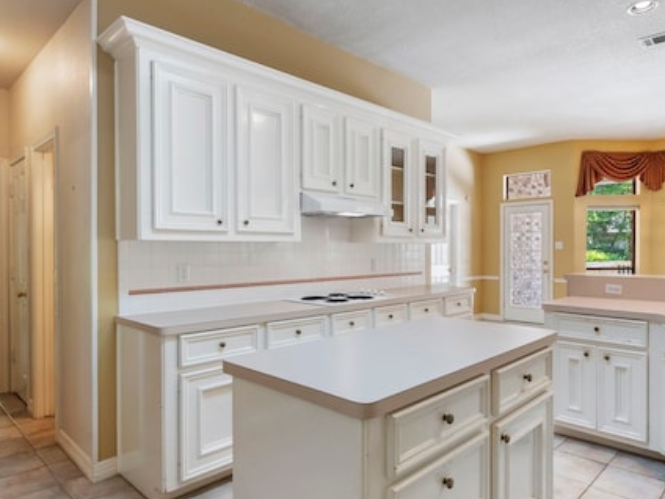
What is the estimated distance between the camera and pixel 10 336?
4428 mm

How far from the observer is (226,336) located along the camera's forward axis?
99.0 inches

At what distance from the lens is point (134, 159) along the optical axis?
2570mm

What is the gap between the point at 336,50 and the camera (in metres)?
3.80

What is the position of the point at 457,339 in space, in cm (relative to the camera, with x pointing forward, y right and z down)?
(177, 50, 36)

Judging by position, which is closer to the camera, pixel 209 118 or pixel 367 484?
pixel 367 484

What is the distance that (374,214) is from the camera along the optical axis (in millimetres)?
3599

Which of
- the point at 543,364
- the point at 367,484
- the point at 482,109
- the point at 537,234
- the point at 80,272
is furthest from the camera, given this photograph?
the point at 537,234

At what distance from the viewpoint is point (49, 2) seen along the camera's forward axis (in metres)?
2.89

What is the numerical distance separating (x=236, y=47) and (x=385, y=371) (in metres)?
2.64

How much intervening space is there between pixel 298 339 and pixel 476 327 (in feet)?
3.87

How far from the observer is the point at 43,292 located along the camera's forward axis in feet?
12.2

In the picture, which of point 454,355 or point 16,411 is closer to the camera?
point 454,355

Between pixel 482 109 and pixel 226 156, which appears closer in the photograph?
pixel 226 156

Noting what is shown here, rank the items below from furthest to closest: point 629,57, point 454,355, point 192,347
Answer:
1. point 629,57
2. point 192,347
3. point 454,355

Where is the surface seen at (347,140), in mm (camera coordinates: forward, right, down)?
(3436, 130, -810)

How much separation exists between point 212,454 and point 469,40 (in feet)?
10.9

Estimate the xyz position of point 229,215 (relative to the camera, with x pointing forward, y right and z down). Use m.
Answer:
(2.81, -0.58, -0.20)

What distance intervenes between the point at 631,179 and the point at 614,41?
382cm

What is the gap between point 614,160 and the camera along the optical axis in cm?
636

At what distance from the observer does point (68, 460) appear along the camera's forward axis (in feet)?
9.69

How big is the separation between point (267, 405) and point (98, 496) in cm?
168

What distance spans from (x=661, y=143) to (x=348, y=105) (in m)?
5.50
